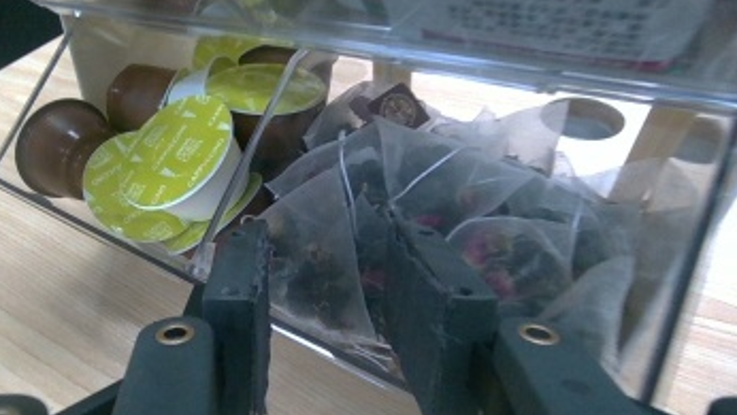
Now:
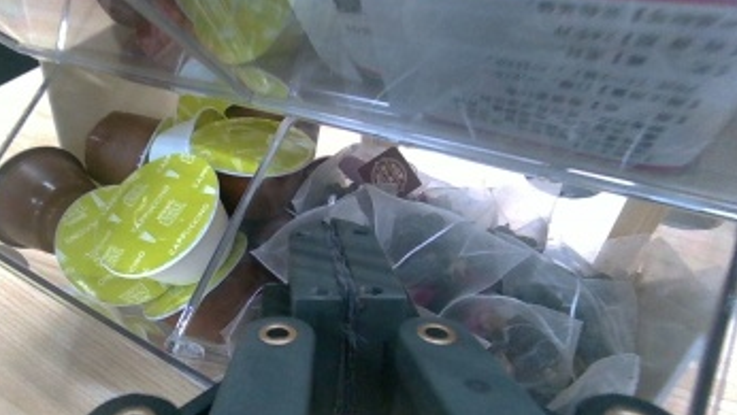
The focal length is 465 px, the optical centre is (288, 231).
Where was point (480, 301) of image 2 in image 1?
[485, 223]
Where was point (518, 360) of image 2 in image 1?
[519, 274]
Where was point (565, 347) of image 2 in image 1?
[564, 258]
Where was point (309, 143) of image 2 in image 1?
[320, 84]
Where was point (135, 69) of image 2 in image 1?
[151, 11]
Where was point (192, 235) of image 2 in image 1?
[209, 167]
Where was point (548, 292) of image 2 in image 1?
[552, 211]
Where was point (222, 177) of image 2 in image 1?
[236, 116]
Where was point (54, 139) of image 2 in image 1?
[77, 93]
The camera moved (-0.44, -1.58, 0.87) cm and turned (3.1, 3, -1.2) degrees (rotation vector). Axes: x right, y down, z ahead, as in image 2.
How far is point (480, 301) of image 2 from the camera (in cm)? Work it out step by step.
In image 1: (485, 223)
Lens distortion: small
Without the rotation = (485, 223) rotated by (-3.1, -3, 1.2) degrees = (457, 252)
Parallax in y = 252 - 301 = -49 px
Pixels from centre = 252 - 231 = 21 px
Depth = (focal length * move down - pixels from centre * move ahead) / parallax = (465 * (-1.58) - 21 * 0.87) / (-49) = (-734.7 - 18.27) / (-49) = -752.97 / (-49) = 15.4 cm
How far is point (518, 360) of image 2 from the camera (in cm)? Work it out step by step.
In image 1: (519, 274)
Lens distortion: small
Without the rotation = (519, 274) rotated by (-3.1, -3, 1.2) degrees = (490, 303)
Parallax in y = 303 - 360 = -57 px
Pixels from centre = 303 - 231 = 72 px
Depth = (focal length * move down - pixels from centre * move ahead) / parallax = (465 * (-1.58) - 72 * 0.87) / (-57) = (-734.7 - 62.64) / (-57) = -797.34 / (-57) = 14.0 cm
